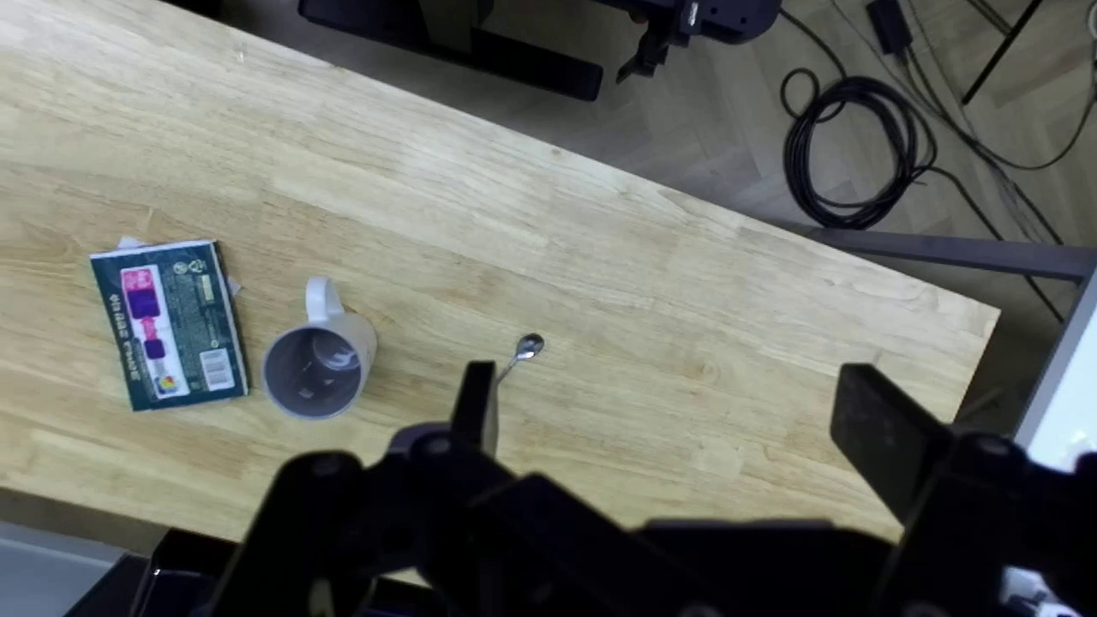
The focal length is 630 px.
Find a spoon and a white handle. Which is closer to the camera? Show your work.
Spoon: pixel (531, 344), depth ≈ 67.4 cm
White handle: pixel (321, 296), depth ≈ 54.8 cm
Comparison: 54.8 < 67.4
Closer: white handle
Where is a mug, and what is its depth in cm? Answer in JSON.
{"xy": [318, 361], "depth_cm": 64.8}
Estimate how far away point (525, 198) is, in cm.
65.3
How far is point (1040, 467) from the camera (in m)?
0.117
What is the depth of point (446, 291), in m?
0.661
